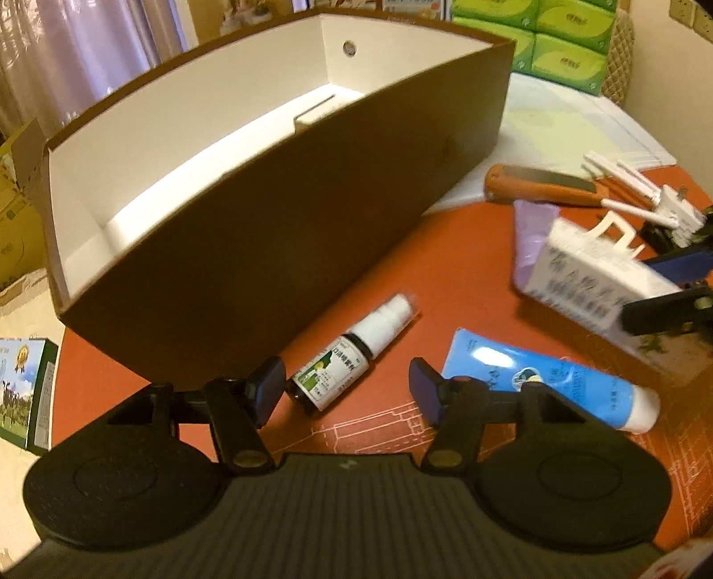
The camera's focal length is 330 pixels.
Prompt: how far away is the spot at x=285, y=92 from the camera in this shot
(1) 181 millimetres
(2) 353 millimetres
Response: (2) 353 millimetres

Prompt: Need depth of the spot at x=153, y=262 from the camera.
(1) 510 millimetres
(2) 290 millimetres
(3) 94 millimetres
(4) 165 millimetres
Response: (3) 94 millimetres

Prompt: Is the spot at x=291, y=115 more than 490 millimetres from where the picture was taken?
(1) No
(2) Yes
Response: (1) No

